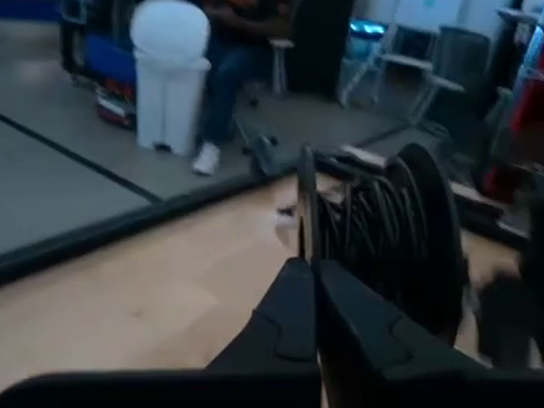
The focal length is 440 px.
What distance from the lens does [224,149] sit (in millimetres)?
2982

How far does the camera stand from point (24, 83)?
12.432 ft

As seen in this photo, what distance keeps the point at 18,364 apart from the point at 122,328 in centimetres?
6.8

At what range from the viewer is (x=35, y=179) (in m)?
2.226

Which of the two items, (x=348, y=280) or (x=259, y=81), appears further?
(x=259, y=81)

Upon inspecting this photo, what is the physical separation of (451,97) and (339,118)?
1182 mm

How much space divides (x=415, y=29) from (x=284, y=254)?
442.3 cm

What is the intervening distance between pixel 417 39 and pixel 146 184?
325.8cm

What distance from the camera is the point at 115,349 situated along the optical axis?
11.84 inches

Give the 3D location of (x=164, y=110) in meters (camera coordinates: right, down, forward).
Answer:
(-0.675, -0.587, 2.741)

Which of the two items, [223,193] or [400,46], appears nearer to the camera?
[223,193]

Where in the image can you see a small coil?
(384, 227)

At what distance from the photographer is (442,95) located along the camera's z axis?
305.1cm

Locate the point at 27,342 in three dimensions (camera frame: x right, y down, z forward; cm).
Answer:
(-16.4, 9.3, 29.4)

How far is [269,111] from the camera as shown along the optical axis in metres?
3.793

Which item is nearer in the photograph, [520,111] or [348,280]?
[348,280]

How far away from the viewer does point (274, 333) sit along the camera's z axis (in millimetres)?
68

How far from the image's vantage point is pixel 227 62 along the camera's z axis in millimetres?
2726
